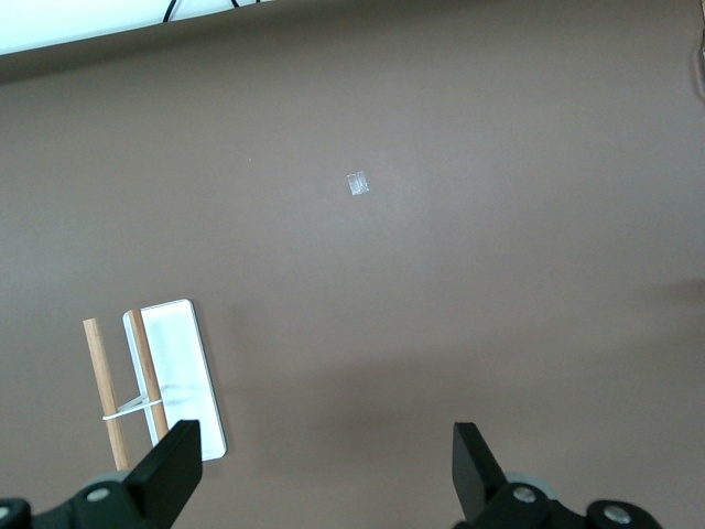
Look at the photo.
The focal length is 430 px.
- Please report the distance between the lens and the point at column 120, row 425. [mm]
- ~510 mm.
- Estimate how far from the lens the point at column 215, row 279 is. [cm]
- ~62.8 cm.
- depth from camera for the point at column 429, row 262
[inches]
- ~24.0 in.
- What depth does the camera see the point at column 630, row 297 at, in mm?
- ~595 mm.
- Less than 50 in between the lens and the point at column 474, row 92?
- Yes.
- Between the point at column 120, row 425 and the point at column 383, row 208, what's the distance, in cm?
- ~43.7 cm.
